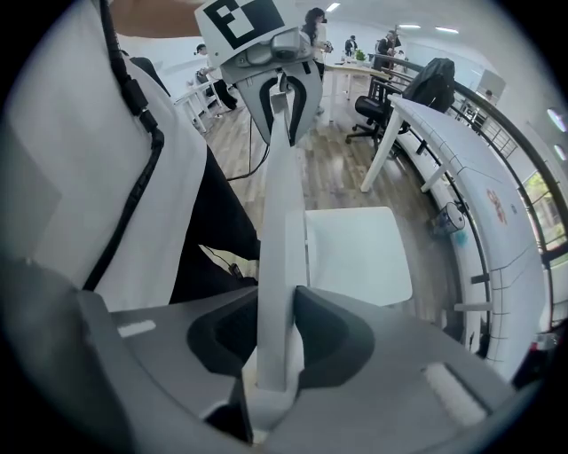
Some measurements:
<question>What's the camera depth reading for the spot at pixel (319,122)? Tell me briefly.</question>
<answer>About 163.3cm from the camera.</answer>
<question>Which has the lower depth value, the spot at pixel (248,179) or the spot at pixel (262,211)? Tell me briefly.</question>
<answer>The spot at pixel (262,211), by the look of it.</answer>
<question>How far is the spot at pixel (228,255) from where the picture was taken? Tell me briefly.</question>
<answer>Approximately 98.5cm.</answer>
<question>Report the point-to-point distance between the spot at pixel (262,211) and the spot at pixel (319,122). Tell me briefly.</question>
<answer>Roughly 158.8cm.</answer>
